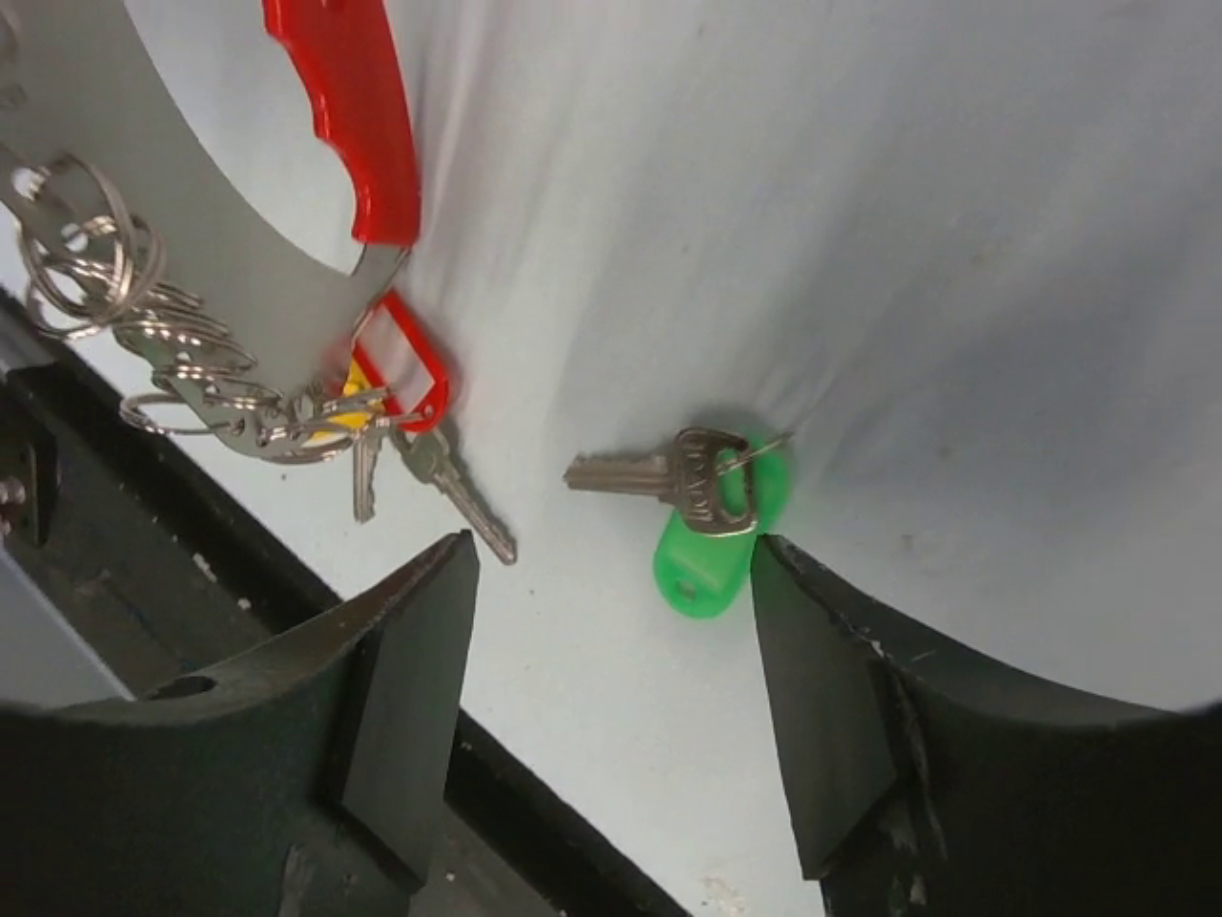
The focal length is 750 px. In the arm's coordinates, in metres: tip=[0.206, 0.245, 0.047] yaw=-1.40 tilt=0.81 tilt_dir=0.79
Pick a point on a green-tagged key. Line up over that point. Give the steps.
Green-tagged key: pixel (701, 572)
Where the gripper would land: (680, 508)
Gap right in the picture ≈ 0.004 m
Gap up in the picture ≈ -0.016 m
Picture right, in the arm's axes = (cos(yaw), sin(yaw)) = (cos(-1.40), sin(-1.40)) = (0.170, -0.985)
Picture up, in the arm's axes = (-sin(yaw), cos(yaw)) = (0.985, 0.170)
Move = gap right * picture right + gap up * picture up = 0.004 * (0.170, -0.985) + (-0.016) * (0.985, 0.170) = (-0.015, -0.007) m
New position = tip + move = (0.206, 0.245) + (-0.015, -0.007) = (0.191, 0.238) m
Length of the move = sqrt((-0.015)^2 + (-0.007)^2) = 0.017 m
Already lined up (within 0.02 m)? 0.017 < 0.02, so yes
